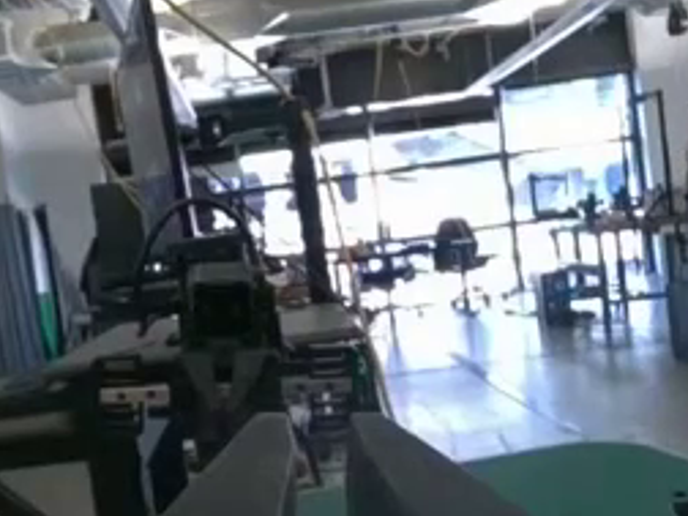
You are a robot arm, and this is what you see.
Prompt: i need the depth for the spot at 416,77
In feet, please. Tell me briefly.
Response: 19 ft or so.

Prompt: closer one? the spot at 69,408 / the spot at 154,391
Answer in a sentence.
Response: The spot at 154,391 is closer to the camera.

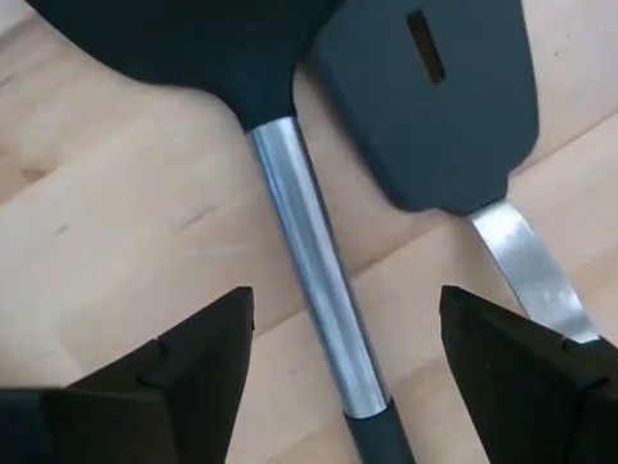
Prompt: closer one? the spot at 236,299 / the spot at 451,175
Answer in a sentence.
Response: The spot at 236,299 is closer to the camera.

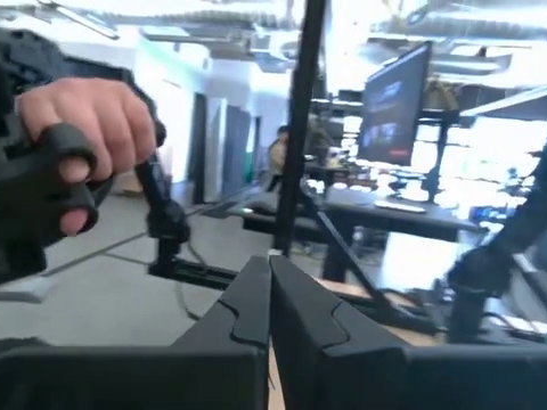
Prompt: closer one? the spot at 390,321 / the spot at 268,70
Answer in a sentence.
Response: The spot at 390,321 is closer to the camera.

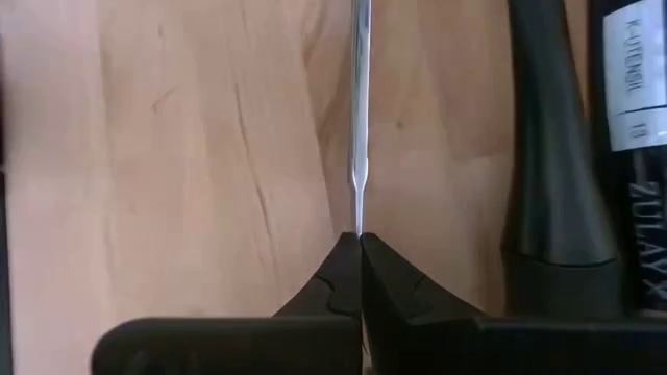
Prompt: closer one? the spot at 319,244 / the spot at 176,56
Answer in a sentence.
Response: The spot at 319,244 is closer to the camera.

